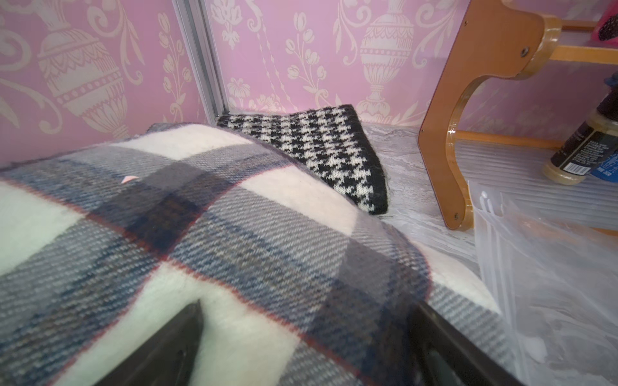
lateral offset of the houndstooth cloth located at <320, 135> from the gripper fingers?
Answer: 0.7 inches to the right
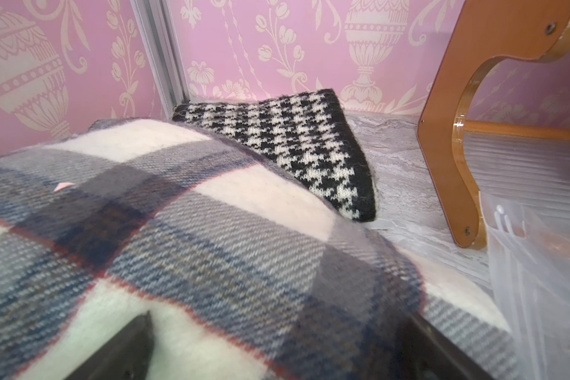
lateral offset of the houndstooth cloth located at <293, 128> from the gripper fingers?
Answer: 0.7 inches to the right
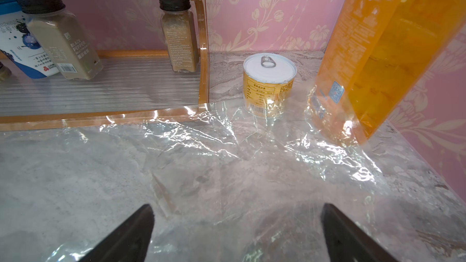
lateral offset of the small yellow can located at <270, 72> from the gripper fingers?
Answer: 1.9 inches to the right
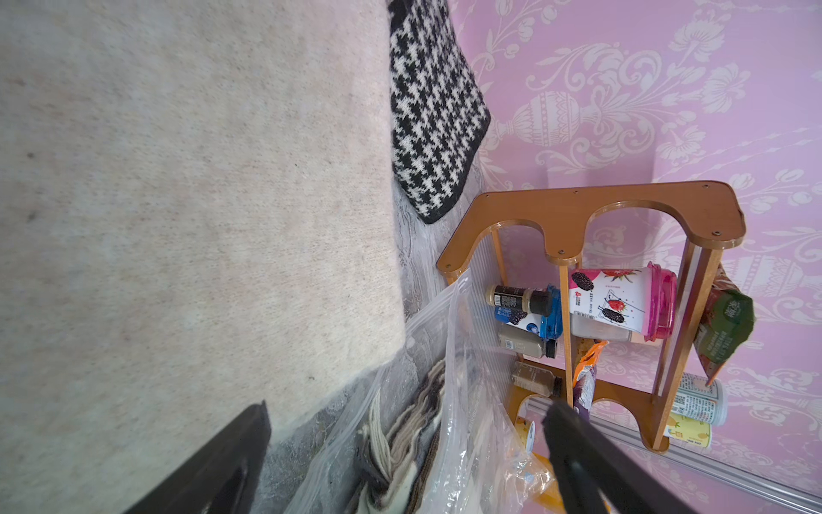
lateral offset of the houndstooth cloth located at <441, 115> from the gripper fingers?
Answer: 1.5 inches to the right
